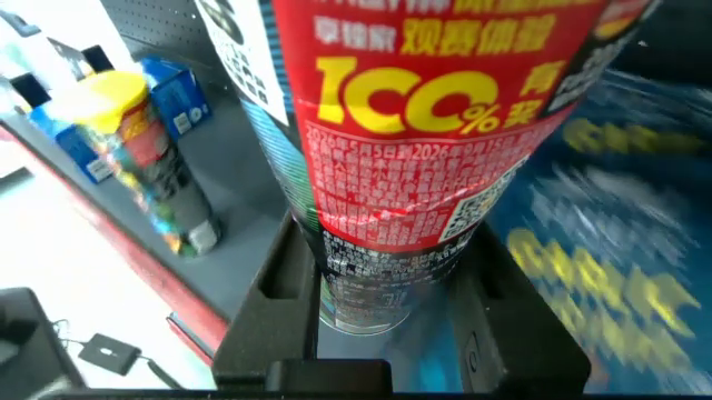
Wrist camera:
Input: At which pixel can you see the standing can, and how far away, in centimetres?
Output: x=156, y=167, 33.7 centimeters
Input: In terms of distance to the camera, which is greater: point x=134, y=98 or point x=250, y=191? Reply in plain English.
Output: I'd go with point x=250, y=191.
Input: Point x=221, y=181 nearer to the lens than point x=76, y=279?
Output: yep
